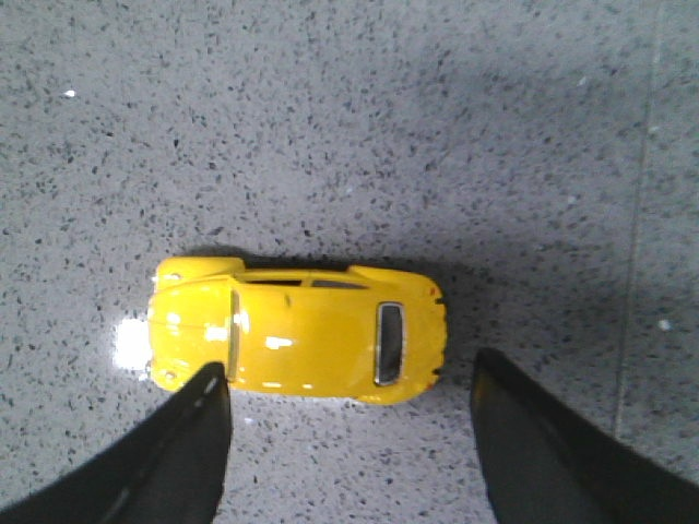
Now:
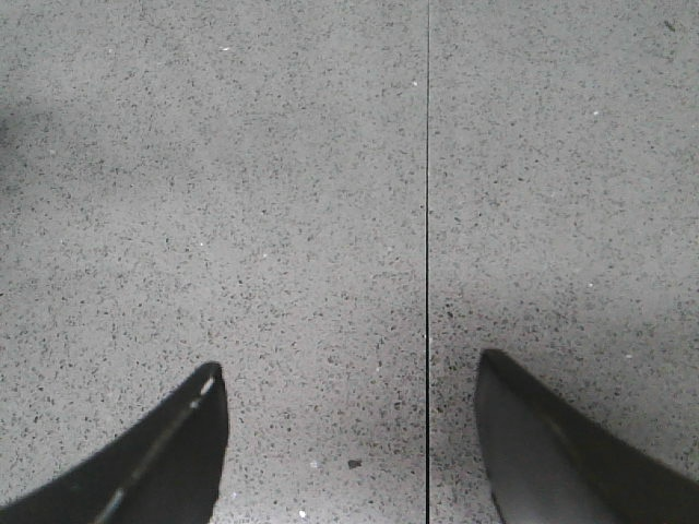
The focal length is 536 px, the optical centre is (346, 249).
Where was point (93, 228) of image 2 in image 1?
[41, 107]
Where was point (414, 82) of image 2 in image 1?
out of view
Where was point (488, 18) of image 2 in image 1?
out of view
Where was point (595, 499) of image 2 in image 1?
on the gripper
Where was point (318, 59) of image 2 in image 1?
out of view
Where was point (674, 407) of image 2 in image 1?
out of view
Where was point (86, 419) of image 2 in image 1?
[67, 436]
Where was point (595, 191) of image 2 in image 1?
out of view
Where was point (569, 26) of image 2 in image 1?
out of view
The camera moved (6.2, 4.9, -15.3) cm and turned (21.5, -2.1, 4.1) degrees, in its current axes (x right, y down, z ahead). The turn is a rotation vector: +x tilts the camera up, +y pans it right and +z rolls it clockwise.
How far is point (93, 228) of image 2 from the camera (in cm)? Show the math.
Match in image 1: (41, 107)
Lens distortion: small
Corrected for the turn = (41, 107) rotated by (-21.5, 2.1, -4.1) degrees = (70, 333)
Shift in y = 333 - 228 = 105 px
Pixels from centre = 333 - 249 = 84 px
Depth = (focal length * move down - pixels from centre * move ahead) / shift = (536 * 4.9 - 84 * (-15.3)) / 105 = (2626.4 - (-1285.2)) / 105 = 3911.6 / 105 = 37.3 cm
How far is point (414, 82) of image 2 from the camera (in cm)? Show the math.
Match in image 1: out of view, so can't triangulate
Estimated depth ≈ 38.6 cm
